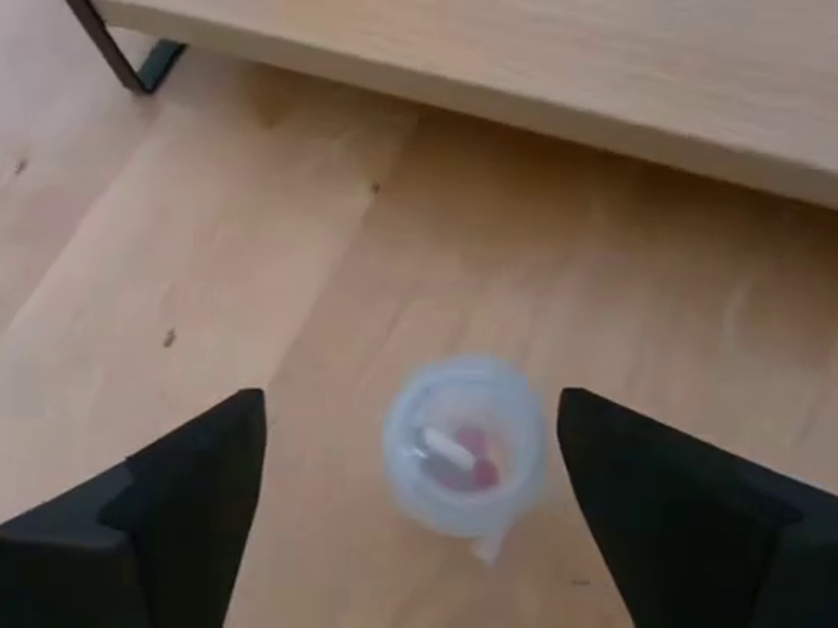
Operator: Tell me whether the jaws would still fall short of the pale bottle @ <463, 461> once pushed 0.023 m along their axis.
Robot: Yes.
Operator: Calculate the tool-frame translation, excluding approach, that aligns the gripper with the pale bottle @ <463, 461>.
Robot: Right by 0.020 m / down by 0.037 m.
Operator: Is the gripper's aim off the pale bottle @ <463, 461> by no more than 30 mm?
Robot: No.
